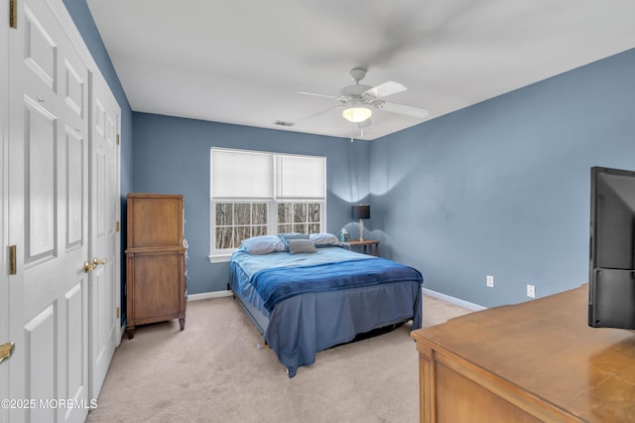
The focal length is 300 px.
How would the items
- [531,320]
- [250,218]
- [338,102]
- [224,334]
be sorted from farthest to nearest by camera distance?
[250,218]
[338,102]
[224,334]
[531,320]

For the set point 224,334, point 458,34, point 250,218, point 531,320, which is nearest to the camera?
point 531,320

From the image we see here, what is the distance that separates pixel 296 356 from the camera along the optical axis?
2.37 meters

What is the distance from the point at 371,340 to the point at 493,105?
9.84ft

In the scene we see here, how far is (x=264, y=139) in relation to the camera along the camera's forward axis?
4695 millimetres

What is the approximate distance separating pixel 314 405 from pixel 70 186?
1.92 m

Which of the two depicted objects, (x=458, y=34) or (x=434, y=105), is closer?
(x=458, y=34)

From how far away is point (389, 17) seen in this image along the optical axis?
6.63ft

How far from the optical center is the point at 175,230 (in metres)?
3.11

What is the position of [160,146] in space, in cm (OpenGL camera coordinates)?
(-216, 89, -407)

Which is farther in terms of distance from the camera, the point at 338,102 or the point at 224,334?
the point at 338,102

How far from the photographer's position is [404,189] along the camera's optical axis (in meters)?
4.83

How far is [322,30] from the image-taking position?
216 centimetres

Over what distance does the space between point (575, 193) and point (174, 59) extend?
153 inches

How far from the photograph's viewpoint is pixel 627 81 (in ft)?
8.11

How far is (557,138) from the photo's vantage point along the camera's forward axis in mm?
2936

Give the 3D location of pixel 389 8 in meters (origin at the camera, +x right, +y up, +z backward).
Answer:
(0.47, 1.32, -1.93)

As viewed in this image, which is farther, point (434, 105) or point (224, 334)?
point (434, 105)

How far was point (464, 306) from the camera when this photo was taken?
3811mm

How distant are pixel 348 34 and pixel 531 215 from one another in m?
2.63

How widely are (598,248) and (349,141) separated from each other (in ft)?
15.7

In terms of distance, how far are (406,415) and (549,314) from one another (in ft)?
3.81

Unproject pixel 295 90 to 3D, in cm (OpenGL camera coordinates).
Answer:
(-25, 133, -327)
